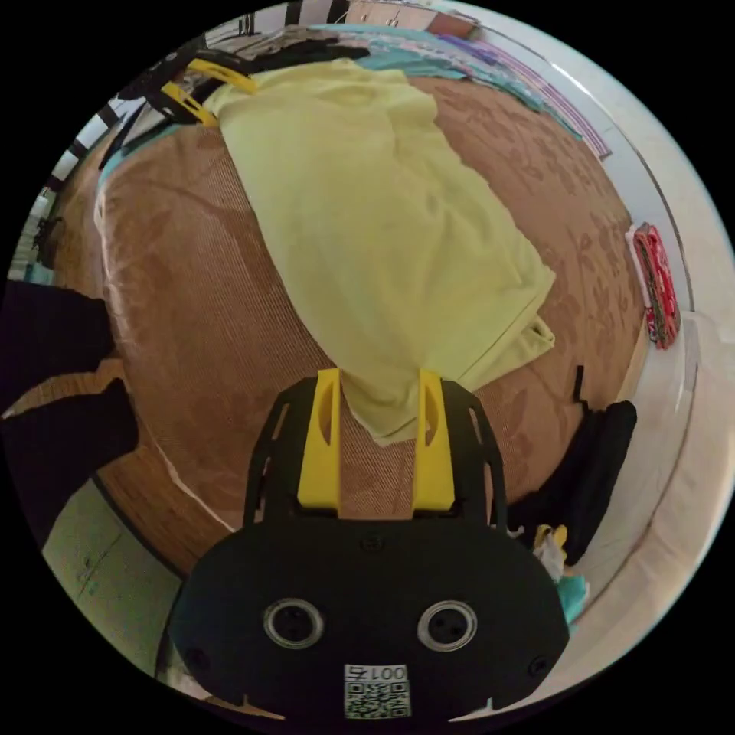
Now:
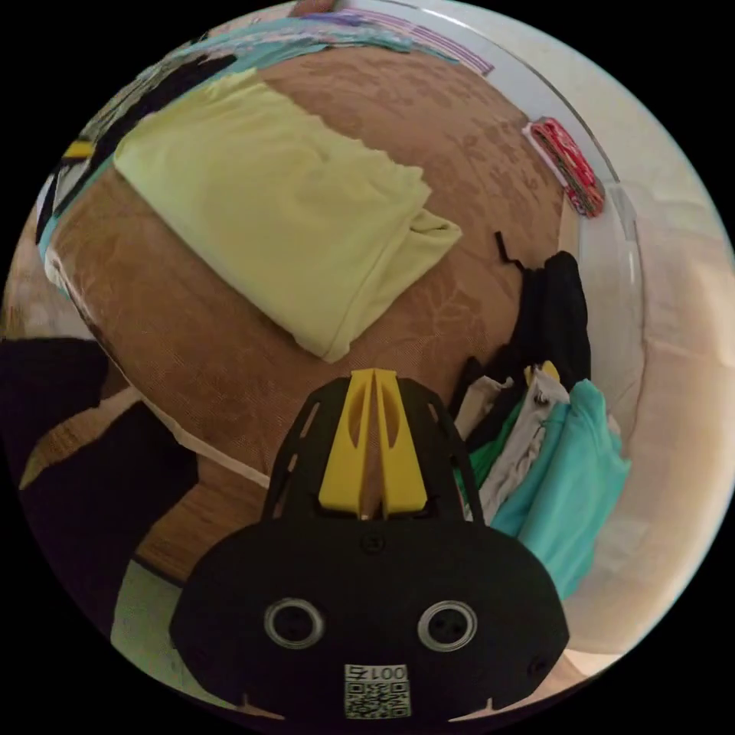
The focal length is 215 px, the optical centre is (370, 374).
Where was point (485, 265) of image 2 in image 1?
[556, 402]
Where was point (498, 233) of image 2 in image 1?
[580, 367]
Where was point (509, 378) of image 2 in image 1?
[523, 529]
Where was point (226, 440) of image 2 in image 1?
[229, 513]
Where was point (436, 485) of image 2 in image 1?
on the gripper
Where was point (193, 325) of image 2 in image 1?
[221, 398]
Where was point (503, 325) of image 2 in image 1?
[543, 469]
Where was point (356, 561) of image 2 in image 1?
on the gripper
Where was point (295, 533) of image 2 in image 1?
on the gripper
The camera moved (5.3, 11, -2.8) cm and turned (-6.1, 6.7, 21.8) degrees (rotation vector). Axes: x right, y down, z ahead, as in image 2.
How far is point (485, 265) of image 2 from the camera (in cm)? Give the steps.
Match in image 1: (556, 402)
Lens distortion: too large to triangulate
Depth ≈ 33.8 cm
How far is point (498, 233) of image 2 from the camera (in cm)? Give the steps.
Match in image 1: (580, 367)
Lens distortion: too large to triangulate
Depth ≈ 34.7 cm
